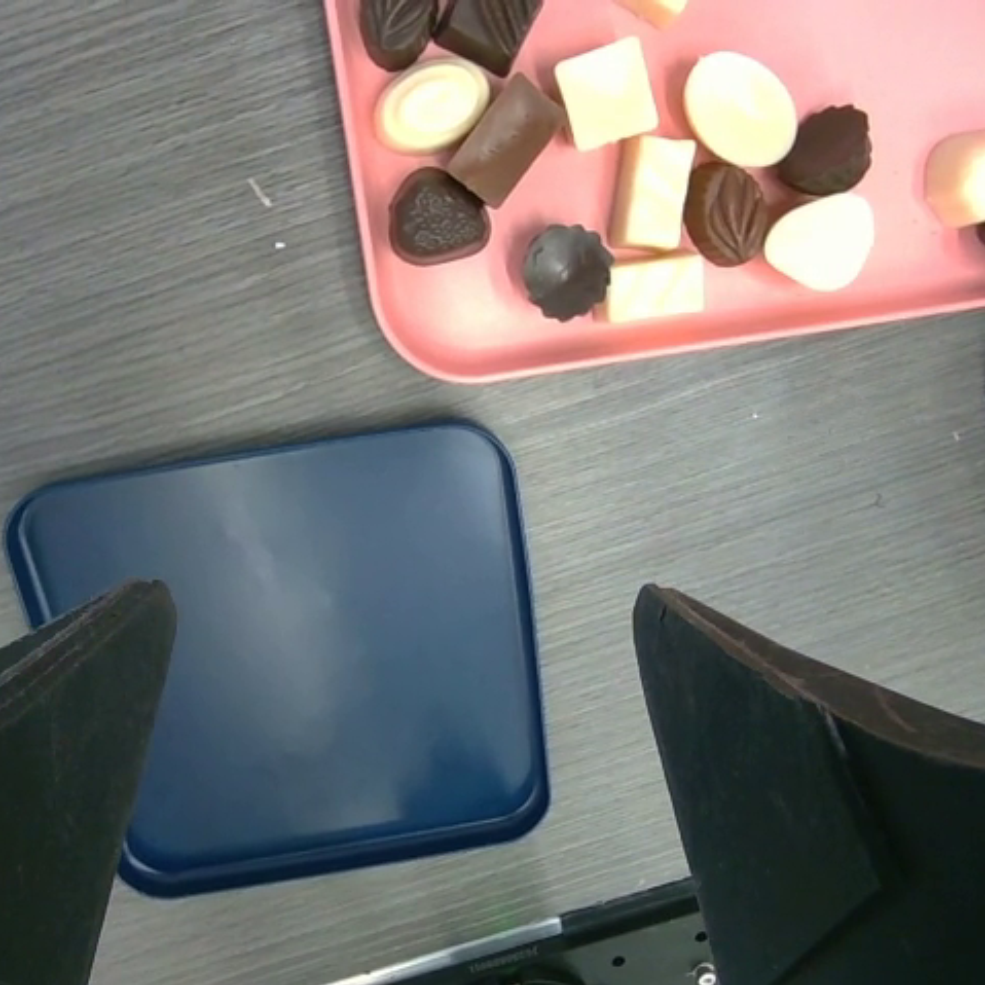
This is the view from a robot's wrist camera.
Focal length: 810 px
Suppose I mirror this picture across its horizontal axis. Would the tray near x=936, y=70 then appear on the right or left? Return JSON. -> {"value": "right"}
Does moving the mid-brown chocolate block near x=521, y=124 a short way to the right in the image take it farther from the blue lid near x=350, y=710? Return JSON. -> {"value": "yes"}
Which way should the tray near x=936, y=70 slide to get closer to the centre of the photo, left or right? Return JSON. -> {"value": "left"}
